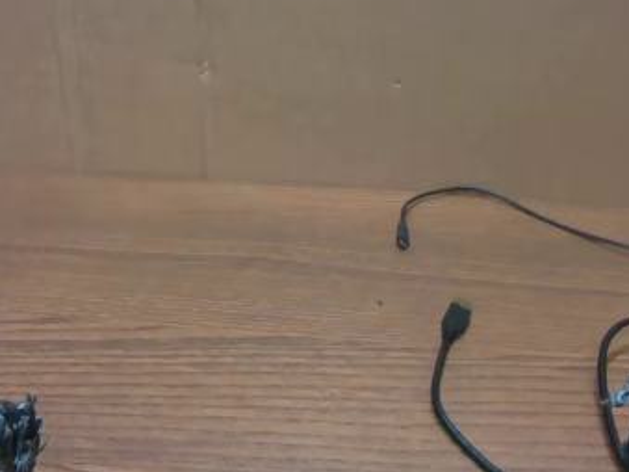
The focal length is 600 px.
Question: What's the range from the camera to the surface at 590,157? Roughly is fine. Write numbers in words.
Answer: sixty centimetres

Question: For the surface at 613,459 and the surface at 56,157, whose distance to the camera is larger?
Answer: the surface at 56,157

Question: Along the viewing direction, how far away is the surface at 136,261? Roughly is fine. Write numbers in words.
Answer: fifty centimetres

